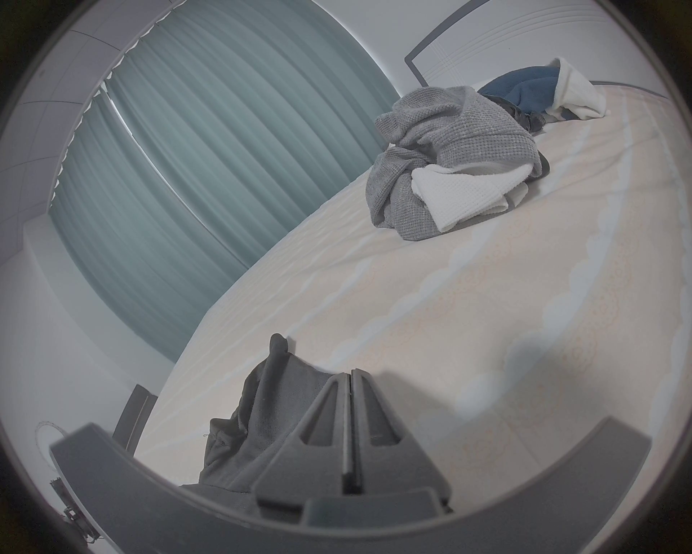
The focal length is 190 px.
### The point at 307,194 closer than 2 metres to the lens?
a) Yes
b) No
a

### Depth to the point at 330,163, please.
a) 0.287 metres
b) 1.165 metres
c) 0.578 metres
b

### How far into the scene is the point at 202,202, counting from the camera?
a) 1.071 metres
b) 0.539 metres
a

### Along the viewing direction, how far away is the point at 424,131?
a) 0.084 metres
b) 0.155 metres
b

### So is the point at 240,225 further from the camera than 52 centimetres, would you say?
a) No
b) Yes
b

